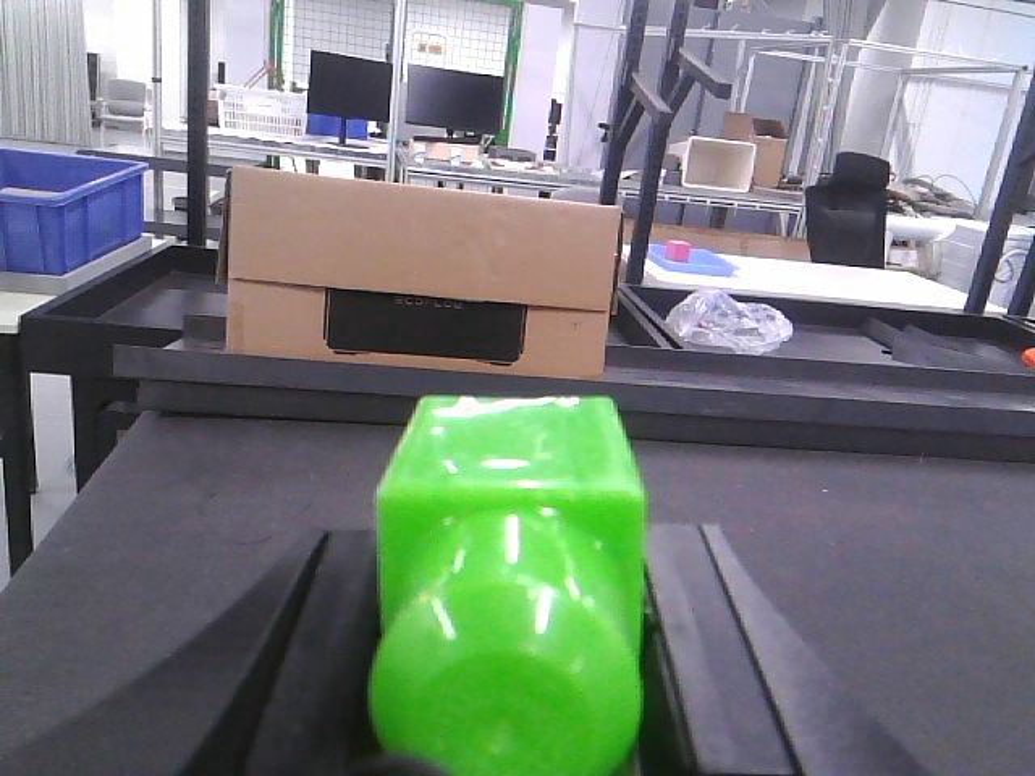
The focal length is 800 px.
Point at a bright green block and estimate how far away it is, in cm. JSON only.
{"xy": [511, 501], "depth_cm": 8.9}
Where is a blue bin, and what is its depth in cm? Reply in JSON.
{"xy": [70, 209], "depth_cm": 138.6}
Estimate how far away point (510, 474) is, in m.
0.092
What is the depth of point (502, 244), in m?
0.930
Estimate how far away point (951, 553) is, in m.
0.819
